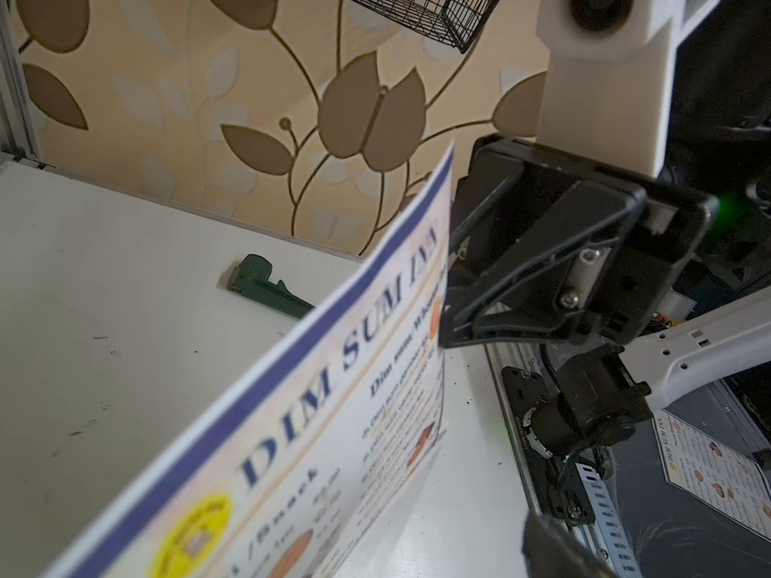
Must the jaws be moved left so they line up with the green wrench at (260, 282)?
yep
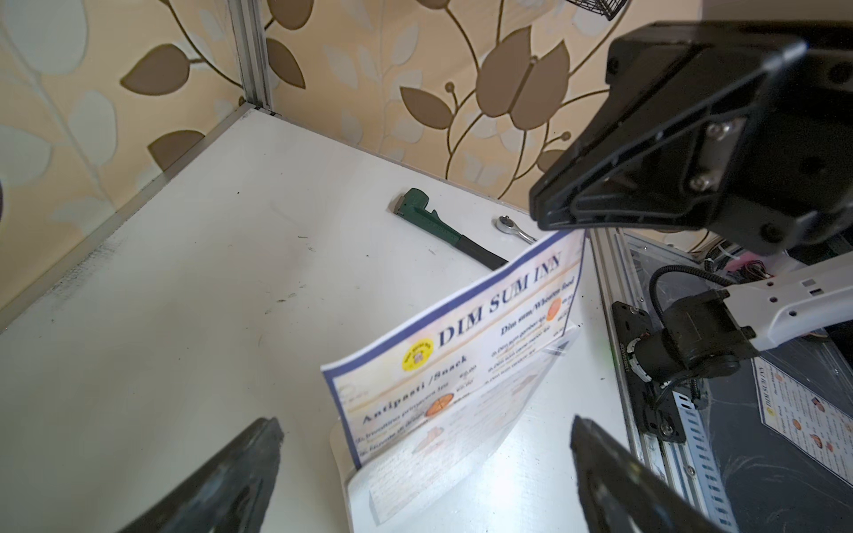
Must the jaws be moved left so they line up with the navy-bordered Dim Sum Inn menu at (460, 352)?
nope
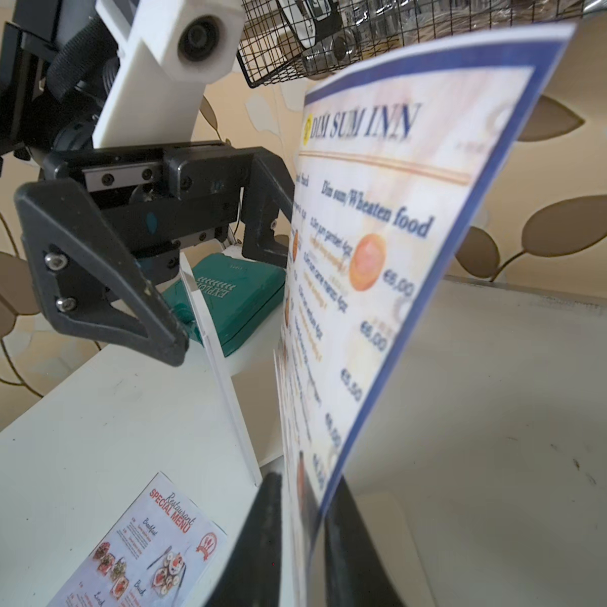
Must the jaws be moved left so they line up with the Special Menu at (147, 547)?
yep
